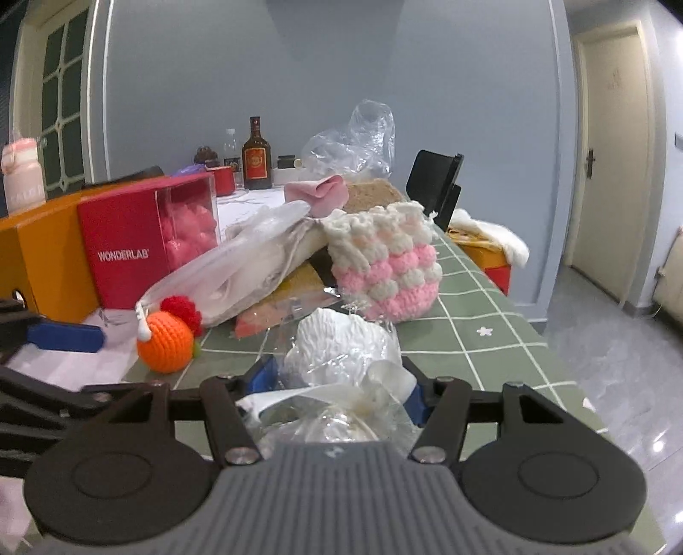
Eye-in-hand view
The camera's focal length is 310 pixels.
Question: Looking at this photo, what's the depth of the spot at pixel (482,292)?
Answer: 29.7 cm

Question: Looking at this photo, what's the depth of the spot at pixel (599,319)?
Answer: 161.2 cm

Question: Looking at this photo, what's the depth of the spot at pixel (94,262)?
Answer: 25.9 cm

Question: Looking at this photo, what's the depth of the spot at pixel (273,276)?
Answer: 24.0 cm

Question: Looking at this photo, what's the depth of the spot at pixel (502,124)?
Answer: 106.7 cm

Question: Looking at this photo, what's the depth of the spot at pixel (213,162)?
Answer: 107.1 cm

